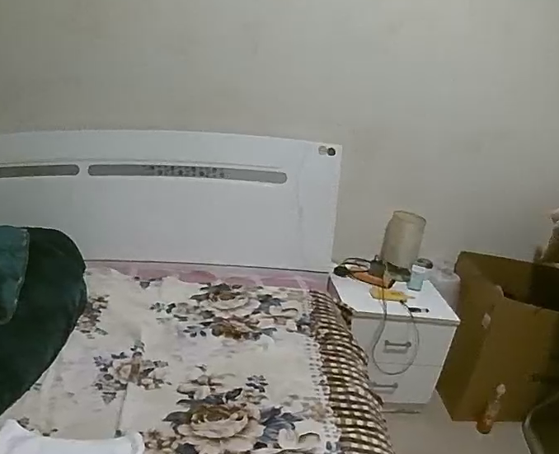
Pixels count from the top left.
1. How far do you reckon the white nightstand located at [402, 339] is from the cardboard box located at [501, 339]?
Options: 1.5 ft | 0.7 ft | 0.4 ft
1.5 ft
2. how far between point [439, 448] and point [549, 209]
Options: 4.1 ft | 6.8 ft
4.1 ft
3. Would point [549, 209] be farther from the viewpoint than the white nightstand located at [402, 339]?
Options: No | Yes
Yes
4. Distance between point [128, 91] and point [361, 283] please
Options: 7.5 ft | 3.9 ft
3.9 ft
5. Can you tell how far the cardboard box located at [501, 339] is from the camera?
Options: 6.3 ft | 11.9 ft
6.3 ft
